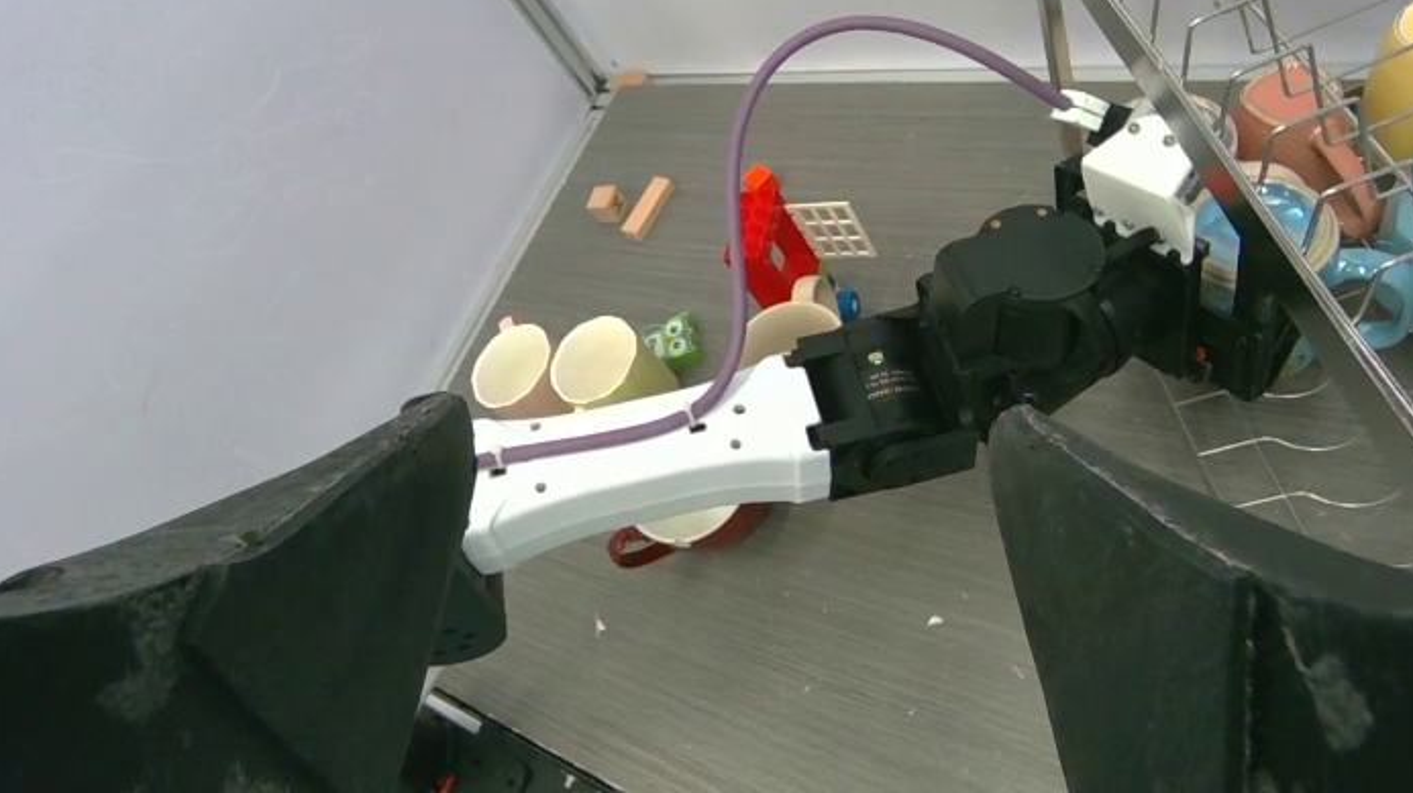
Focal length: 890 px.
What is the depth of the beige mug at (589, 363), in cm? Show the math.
Actual size ≈ 9.0 cm
Endpoints: (551, 372), (651, 350)
Size in pixels = √((651 - 551)² + (372 - 350)²) = 102 px
Distance = focal length · actual size / size in pixels = 890 · 9.0 / 102 = 78.5 cm
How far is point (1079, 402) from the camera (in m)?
0.66
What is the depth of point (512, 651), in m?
0.76
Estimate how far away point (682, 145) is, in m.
1.02
